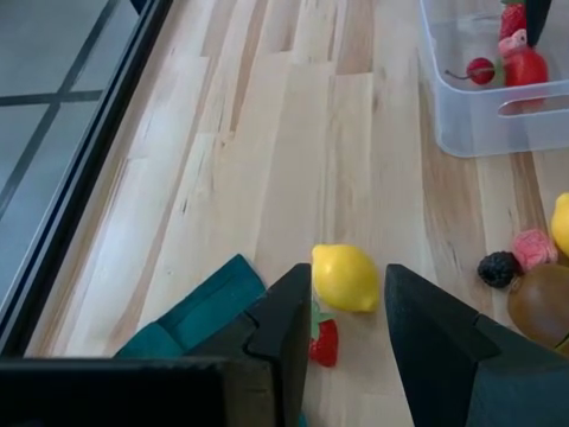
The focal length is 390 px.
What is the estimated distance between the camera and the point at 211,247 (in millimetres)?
333

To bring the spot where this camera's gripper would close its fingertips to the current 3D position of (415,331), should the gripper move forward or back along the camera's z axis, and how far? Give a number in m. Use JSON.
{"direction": "back", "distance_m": 0.028}

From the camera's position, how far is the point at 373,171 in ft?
1.072

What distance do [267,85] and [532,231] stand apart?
28.9 centimetres

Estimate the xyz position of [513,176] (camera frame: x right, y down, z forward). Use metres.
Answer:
(0.184, -0.030, 0.290)

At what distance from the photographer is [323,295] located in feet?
0.873

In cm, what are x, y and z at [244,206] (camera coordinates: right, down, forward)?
(-3.4, -0.6, 34.5)

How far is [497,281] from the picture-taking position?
24.9cm

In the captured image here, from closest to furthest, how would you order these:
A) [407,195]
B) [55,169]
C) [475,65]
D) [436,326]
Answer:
[436,326] → [407,195] → [475,65] → [55,169]

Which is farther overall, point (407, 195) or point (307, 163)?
point (307, 163)

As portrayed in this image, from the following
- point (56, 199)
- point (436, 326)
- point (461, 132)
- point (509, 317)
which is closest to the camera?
point (436, 326)

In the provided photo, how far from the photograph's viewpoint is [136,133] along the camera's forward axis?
0.425m

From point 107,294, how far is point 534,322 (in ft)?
1.058

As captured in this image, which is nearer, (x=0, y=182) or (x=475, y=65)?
(x=475, y=65)

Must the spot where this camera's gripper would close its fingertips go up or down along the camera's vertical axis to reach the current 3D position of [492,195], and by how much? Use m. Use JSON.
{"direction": "up", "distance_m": 0.035}

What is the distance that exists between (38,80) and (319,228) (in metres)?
2.413

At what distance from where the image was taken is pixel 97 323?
12.88 inches

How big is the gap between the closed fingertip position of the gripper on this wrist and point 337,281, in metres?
0.153

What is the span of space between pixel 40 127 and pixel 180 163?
195.0 centimetres

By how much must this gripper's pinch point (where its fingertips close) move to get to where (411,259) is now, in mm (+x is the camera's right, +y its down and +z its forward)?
(76, 14, 174)

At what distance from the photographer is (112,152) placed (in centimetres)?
42.0

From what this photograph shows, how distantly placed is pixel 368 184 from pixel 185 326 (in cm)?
18.5

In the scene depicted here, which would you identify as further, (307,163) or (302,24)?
(302,24)

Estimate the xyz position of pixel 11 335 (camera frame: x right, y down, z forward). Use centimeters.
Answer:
(-22.2, 9.9, 33.2)

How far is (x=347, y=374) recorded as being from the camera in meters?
0.257

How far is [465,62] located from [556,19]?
103mm

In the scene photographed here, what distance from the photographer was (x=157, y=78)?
462mm
